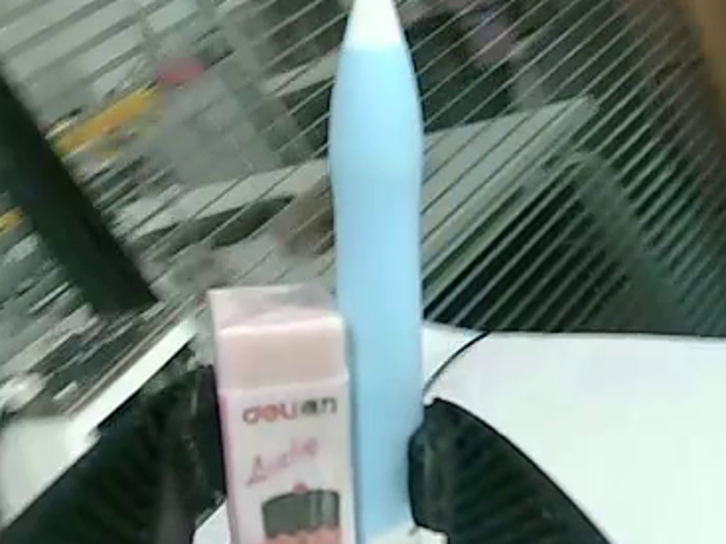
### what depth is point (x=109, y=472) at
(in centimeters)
About 11.1 cm from the camera.

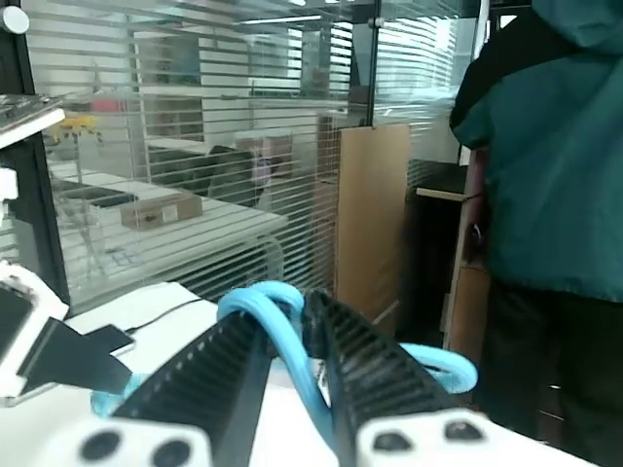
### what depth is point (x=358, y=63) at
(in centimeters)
About 121.8 cm from the camera.

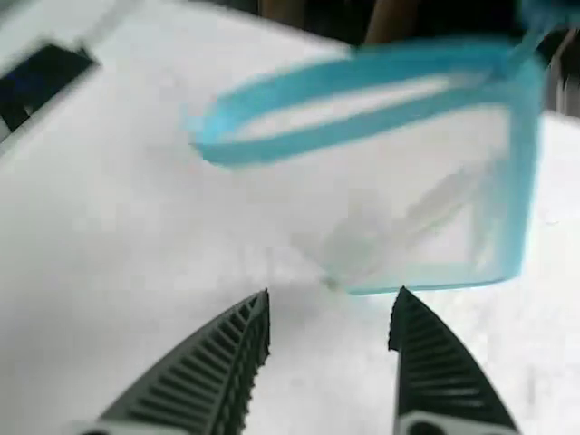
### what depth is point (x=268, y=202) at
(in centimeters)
About 37.8 cm from the camera.

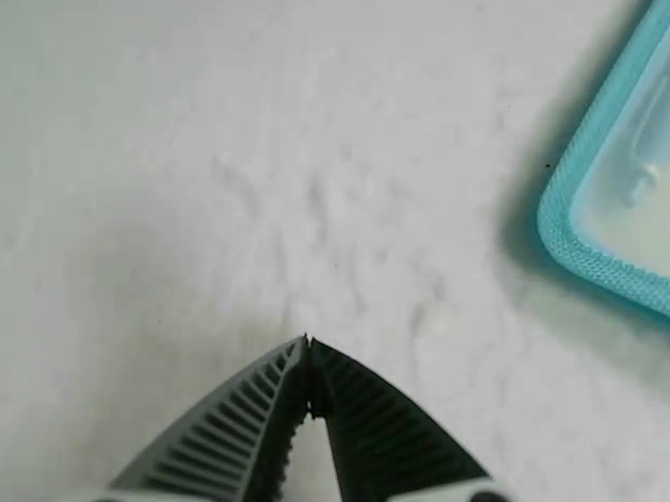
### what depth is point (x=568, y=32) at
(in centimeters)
About 19.9 cm from the camera.

